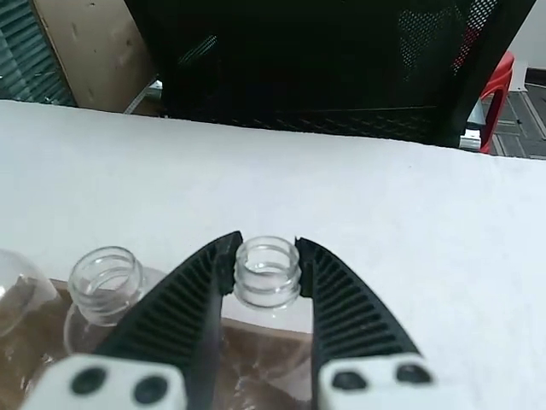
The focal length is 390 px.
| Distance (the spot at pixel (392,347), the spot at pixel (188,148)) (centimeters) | 33 |
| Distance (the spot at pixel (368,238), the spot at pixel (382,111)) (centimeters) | 28 |
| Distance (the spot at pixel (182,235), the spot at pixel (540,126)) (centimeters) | 175 |
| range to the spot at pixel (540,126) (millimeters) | 1562 |
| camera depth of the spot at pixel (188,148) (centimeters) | 39 |
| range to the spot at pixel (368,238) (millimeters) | 286 |
